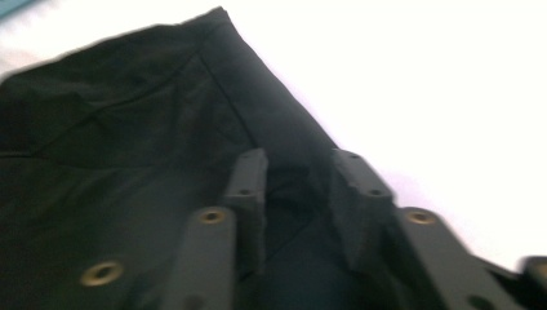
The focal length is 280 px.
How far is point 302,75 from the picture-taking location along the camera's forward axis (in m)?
0.19

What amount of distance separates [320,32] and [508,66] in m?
0.13

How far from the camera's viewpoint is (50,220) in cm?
15.1

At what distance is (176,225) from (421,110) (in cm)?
15.3

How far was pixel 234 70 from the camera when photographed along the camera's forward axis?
0.630 ft

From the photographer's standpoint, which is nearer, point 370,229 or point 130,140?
point 370,229

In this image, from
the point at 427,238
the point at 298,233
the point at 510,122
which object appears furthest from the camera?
the point at 510,122

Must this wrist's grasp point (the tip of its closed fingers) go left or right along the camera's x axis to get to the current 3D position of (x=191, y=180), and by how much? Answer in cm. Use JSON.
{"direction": "left", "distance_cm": 5.4}

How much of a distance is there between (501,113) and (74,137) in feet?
0.86

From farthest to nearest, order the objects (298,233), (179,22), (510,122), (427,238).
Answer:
(179,22), (510,122), (298,233), (427,238)

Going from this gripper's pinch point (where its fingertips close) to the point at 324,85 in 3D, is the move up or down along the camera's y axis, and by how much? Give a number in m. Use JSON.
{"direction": "up", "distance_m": 0.052}

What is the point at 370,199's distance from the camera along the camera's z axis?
70 mm

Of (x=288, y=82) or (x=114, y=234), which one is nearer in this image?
(x=114, y=234)

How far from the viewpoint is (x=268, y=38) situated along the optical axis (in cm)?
21.6

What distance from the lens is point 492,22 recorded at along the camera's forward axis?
20.5cm

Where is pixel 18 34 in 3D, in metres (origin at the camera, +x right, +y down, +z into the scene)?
(-0.225, -0.106, 0.247)

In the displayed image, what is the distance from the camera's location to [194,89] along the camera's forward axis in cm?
19.0

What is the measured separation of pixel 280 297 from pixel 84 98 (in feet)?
0.62

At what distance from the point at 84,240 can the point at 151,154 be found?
57mm

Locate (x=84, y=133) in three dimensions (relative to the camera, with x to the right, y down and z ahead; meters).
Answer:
(-0.122, -0.013, 0.180)

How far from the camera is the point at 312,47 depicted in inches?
8.12

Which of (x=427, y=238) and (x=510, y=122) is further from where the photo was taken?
(x=510, y=122)

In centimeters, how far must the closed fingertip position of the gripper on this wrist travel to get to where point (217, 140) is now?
7.2

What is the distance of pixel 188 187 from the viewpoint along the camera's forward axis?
153 mm

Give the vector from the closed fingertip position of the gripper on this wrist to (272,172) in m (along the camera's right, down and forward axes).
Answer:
(-0.009, 0.003, 0.031)

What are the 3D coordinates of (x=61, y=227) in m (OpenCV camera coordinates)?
(-0.111, 0.039, 0.146)

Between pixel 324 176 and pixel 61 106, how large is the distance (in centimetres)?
18.6
